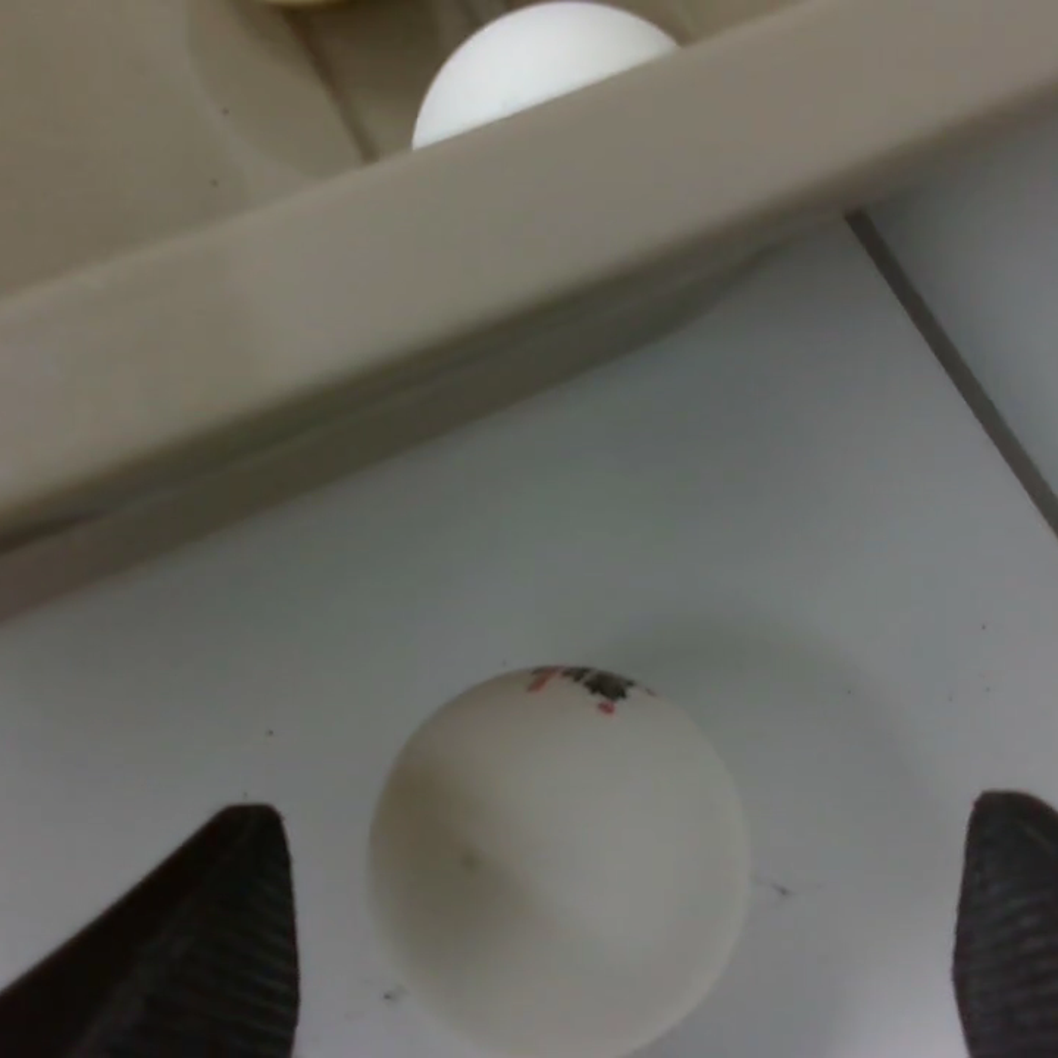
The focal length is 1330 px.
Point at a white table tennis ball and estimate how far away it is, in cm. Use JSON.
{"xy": [562, 828], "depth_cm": 12.4}
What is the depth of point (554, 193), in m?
0.083
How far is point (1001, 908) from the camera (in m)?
0.107
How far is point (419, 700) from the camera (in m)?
0.162
